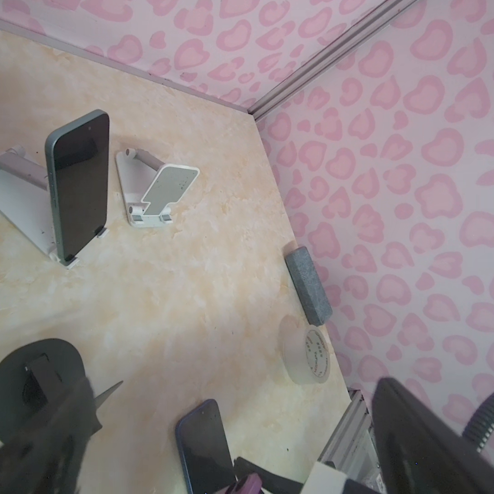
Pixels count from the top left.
The approach depth from the fingertips to the white stand located at 14,194 is about 9.5 inches.
Compared with the fingertips, the white stand located at 14,194 sits off to the side by 9.2 inches to the left.
